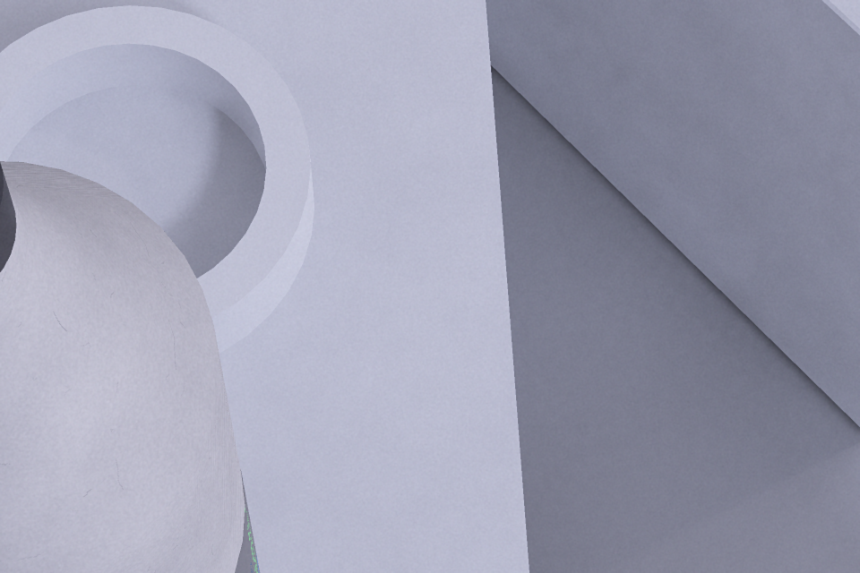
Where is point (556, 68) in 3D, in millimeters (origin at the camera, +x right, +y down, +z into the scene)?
(44, -75, 1065)

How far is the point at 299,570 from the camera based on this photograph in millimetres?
797

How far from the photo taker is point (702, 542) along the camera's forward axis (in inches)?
41.08

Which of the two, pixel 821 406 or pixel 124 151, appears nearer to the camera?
pixel 124 151

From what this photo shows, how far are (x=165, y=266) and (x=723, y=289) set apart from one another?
1.742ft

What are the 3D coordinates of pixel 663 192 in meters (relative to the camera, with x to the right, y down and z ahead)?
(0.080, -0.032, 1.061)

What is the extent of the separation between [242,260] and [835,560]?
0.31 meters

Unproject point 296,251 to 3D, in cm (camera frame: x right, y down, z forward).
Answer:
(-3.6, -0.9, 82.0)

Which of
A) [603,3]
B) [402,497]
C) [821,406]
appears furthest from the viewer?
[821,406]

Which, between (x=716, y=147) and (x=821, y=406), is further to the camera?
(x=821, y=406)

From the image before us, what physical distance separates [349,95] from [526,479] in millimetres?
239

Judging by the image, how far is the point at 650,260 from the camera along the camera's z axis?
3.564 ft

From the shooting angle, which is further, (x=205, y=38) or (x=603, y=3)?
(x=603, y=3)

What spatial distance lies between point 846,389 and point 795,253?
0.07 m

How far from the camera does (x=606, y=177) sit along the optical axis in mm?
1096

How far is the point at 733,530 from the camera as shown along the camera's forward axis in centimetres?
104.5

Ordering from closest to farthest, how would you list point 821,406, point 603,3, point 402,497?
point 402,497 → point 603,3 → point 821,406

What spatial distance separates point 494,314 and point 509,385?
0.02 metres

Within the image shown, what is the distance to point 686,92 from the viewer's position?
98.7 cm

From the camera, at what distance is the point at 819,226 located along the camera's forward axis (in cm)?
97.2

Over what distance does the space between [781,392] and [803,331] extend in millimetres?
33

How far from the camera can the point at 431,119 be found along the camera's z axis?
850 millimetres

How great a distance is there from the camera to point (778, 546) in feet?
3.42
